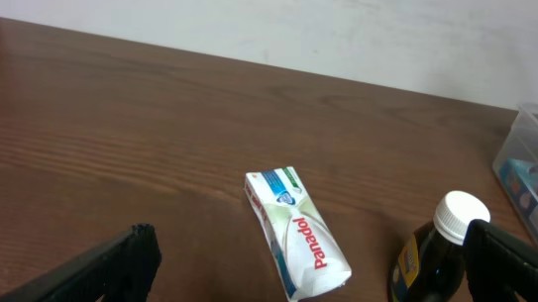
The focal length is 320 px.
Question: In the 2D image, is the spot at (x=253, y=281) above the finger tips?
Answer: no

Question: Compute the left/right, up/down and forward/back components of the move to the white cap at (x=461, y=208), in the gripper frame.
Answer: right by 10.2 centimeters; down by 6.8 centimeters; forward by 9.2 centimeters

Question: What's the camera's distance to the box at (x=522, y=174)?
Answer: about 39.0 centimeters

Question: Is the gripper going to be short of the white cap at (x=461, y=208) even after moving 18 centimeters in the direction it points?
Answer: no

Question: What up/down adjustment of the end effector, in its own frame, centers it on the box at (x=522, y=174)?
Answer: down by 15.5 centimeters

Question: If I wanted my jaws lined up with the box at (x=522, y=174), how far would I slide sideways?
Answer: right by 26.7 centimeters

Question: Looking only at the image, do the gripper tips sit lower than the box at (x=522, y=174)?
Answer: yes

